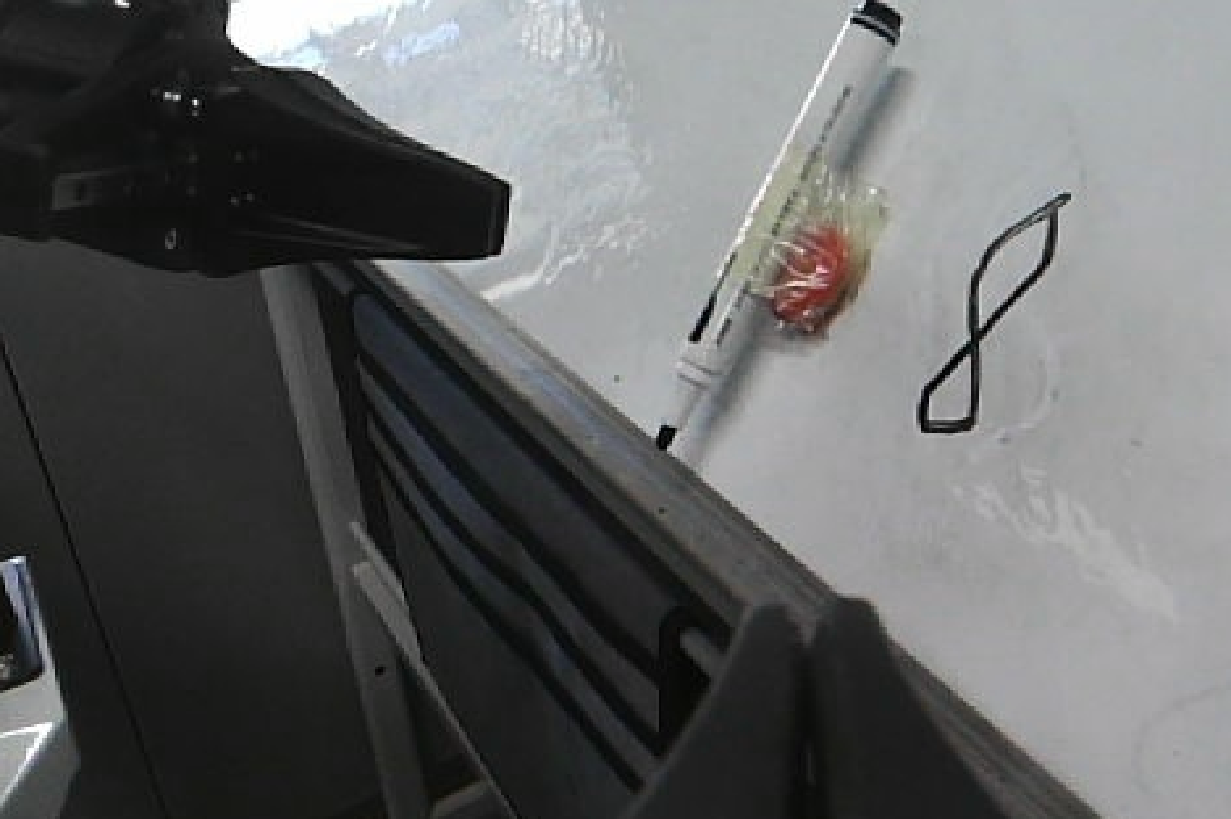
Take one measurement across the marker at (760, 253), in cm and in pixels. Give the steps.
True span ≈ 14.5 cm
Endpoints: (663, 446), (887, 6)
Span in the image = sqrt((887 - 663)^2 + (446 - 6)^2) = 494 px
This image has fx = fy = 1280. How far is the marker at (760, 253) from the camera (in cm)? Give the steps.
Depth = focal length * true span / span in the image = 1280 * 14.5 / 494 = 37.6 cm
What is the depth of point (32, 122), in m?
0.311
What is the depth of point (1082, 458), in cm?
30.2
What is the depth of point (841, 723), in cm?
8.8
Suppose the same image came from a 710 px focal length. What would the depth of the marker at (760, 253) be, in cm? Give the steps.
Depth = focal length * true span / span in the image = 710 * 14.5 / 494 = 20.8 cm
